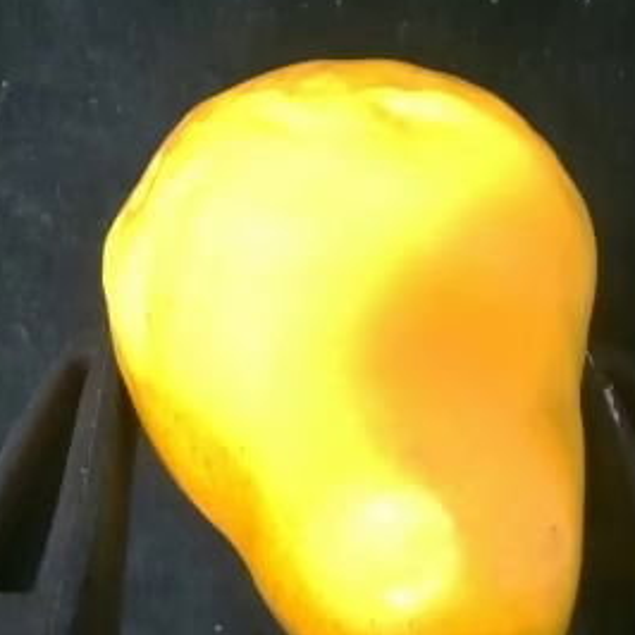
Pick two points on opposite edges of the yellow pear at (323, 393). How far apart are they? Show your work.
Physical size ≈ 5.8 cm
Edge pixels: (128, 384), (578, 407)
Size in the image = √((578 − 128)² + (407 − 384)²) = 451 px
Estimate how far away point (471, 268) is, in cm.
8.8
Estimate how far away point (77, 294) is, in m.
0.138
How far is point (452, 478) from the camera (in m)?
0.081
